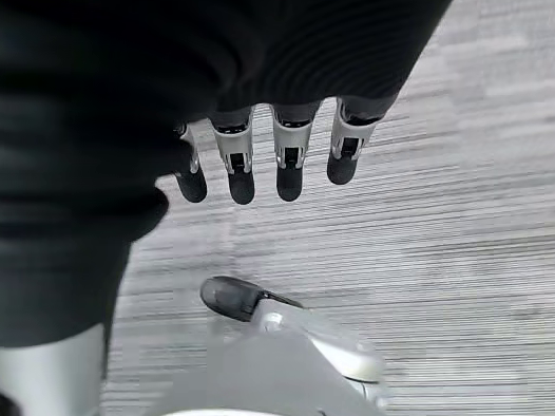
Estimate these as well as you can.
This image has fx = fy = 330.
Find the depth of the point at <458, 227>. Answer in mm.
Close to 617 millimetres.
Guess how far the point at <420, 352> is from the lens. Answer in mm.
The depth is 574 millimetres.
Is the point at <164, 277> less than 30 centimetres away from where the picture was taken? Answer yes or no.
No
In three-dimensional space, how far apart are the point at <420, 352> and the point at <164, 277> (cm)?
My estimate is 50.8 centimetres.
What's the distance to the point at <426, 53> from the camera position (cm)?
Roughly 72.6 centimetres from the viewpoint.
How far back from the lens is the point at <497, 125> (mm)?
That's 658 millimetres.
